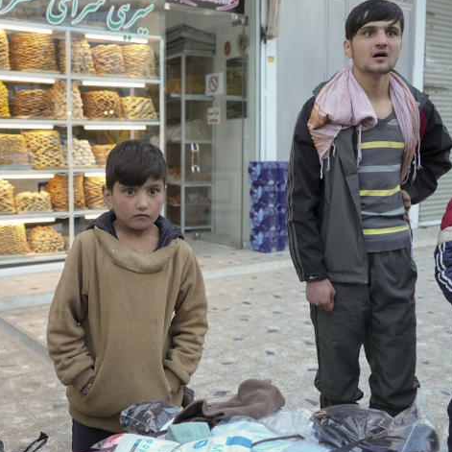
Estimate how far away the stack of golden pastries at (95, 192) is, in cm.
696.1
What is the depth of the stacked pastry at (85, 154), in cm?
684.4
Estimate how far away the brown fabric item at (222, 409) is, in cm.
176.0
